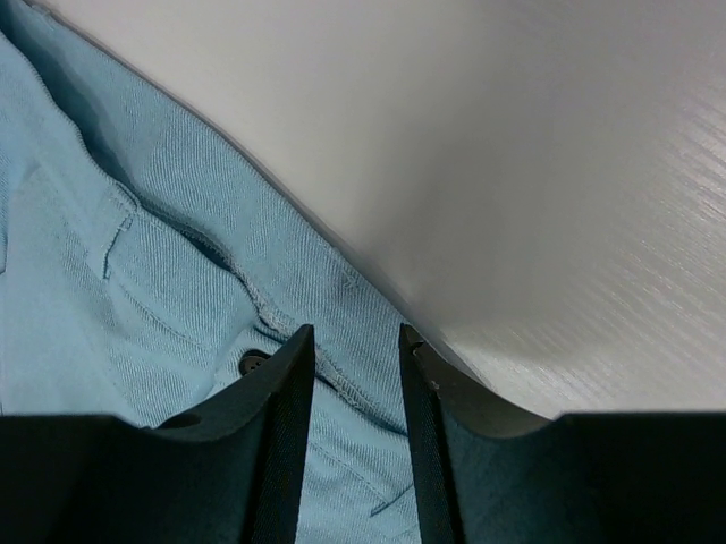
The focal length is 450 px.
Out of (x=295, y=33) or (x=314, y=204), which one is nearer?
(x=295, y=33)

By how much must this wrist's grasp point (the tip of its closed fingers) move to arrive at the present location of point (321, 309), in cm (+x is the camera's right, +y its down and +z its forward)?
(-1.3, -0.7, 1.9)

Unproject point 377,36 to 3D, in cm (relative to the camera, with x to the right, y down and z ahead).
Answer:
(0.5, -6.7, 12.5)

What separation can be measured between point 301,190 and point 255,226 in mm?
24

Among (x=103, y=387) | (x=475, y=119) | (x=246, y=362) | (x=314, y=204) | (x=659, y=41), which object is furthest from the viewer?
(x=103, y=387)

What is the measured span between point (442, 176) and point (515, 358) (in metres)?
0.063

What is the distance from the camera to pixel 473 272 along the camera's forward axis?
0.139 meters

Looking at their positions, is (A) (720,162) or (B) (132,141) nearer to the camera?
(A) (720,162)

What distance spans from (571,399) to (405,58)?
11.5 centimetres

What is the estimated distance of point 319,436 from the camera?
0.622 feet

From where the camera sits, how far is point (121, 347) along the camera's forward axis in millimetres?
208

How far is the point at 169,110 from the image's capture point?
167 millimetres

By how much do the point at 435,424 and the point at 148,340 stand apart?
16.4 centimetres

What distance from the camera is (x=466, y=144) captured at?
125mm

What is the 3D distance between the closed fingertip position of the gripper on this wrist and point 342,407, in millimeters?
42

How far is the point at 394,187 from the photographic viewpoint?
0.462ft

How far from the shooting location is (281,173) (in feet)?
0.522

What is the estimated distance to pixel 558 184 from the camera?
118 mm

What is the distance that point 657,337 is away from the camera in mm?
121

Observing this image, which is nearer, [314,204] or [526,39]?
[526,39]

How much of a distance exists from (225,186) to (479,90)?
0.098 meters

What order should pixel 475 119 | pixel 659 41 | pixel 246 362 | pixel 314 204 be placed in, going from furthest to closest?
pixel 246 362 → pixel 314 204 → pixel 475 119 → pixel 659 41

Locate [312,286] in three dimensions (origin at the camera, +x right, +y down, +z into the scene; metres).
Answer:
(-0.018, 0.005, 0.167)

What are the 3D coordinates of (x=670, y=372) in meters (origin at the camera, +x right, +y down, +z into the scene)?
(0.087, 0.028, 0.122)

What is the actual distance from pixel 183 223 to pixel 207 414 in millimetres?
117

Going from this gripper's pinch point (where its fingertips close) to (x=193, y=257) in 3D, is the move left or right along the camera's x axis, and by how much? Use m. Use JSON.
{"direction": "left", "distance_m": 0.065}

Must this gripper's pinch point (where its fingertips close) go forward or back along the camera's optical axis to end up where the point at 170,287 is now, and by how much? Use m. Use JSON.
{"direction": "forward", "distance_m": 0.035}
